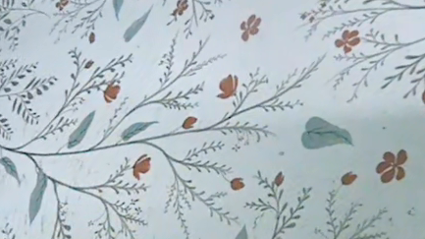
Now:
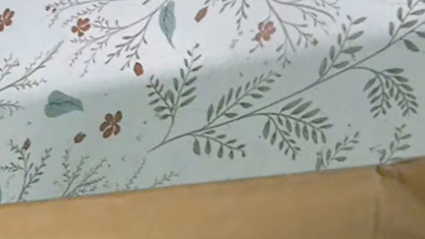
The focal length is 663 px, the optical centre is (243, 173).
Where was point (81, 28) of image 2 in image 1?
[348, 42]
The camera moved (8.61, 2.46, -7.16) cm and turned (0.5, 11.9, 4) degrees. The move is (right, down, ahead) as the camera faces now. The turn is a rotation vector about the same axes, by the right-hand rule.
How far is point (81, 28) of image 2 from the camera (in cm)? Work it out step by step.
Match in image 1: (348, 42)
Lens distortion: small, but non-square pixels can throw off triangulation
Estimated depth ≈ 44.7 cm
